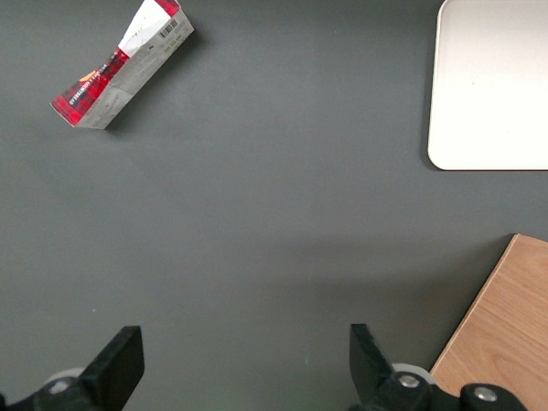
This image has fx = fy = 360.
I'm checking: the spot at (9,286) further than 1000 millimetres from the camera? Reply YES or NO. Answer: NO.
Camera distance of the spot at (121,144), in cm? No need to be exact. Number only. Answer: 57
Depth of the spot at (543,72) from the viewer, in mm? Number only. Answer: 564
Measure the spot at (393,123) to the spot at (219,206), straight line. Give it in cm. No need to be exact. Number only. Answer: 31
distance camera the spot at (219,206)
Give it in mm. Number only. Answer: 587
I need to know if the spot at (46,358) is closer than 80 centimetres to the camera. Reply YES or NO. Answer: YES.
